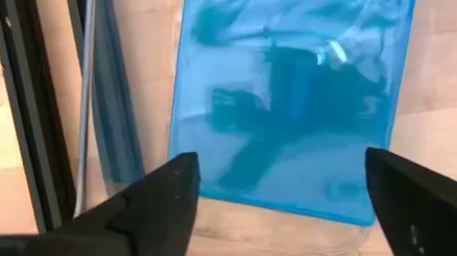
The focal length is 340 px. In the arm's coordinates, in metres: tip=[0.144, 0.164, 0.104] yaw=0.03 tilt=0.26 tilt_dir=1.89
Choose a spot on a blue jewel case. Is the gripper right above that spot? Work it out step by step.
Blue jewel case: at (293, 70)
Where the gripper would land: (278, 116)
Offset right in the picture: about 0.009 m
Offset up in the picture: about 0.028 m
Picture right, in the arm's axes = (cos(yaw), sin(yaw)) = (cos(0.03), sin(0.03)) = (1.000, 0.030)
Picture up, in the arm's axes = (-sin(yaw), cos(yaw)) = (-0.030, 1.000)
Move = offset right * picture right + offset up * picture up = 0.009 * (1.000, 0.030) + 0.028 * (-0.030, 1.000) = (0.008, 0.028) m
Goal = tip + move = (0.144, 0.164) + (0.008, 0.028) = (0.152, 0.192) m
Length of the move = sqrt(0.008^2 + 0.028^2) = 0.029 m
Lined up (within 0.02 m)? 0.029 >= 0.02, so no
